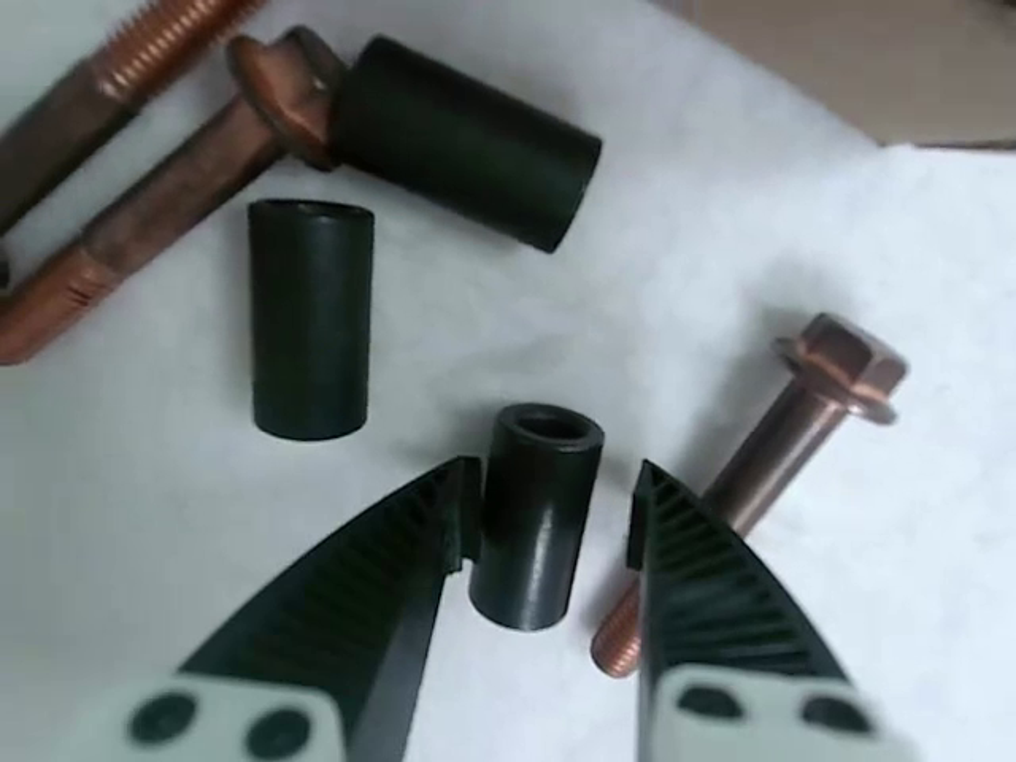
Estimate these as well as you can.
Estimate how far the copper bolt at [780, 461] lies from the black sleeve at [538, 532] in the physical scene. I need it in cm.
4.0 cm.
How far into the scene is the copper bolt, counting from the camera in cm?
11.4 cm.
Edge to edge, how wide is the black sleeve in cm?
1.7 cm.
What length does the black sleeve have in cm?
3.8 cm.
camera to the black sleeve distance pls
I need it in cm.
11.5 cm.
